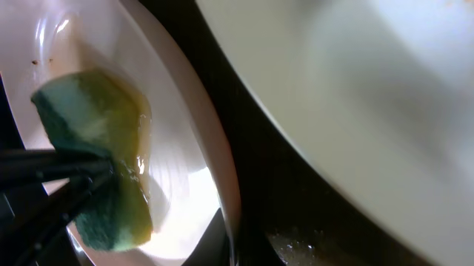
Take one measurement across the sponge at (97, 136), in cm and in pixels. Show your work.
Actual size ≈ 10.0 cm
Edges: (75, 73), (136, 246)
Apparent size = √((136 − 75)² + (246 − 73)²) = 183 px
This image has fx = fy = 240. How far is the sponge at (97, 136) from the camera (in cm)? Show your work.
Depth = focal length × actual size / apparent size = 240 × 10.0 / 183 = 13.1 cm
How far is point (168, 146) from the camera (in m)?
0.116
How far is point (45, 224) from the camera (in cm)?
11.3
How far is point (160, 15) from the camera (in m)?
0.095
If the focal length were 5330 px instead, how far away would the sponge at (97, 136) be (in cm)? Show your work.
Depth = focal length × actual size / apparent size = 5330 × 10.0 / 183 = 291.3 cm
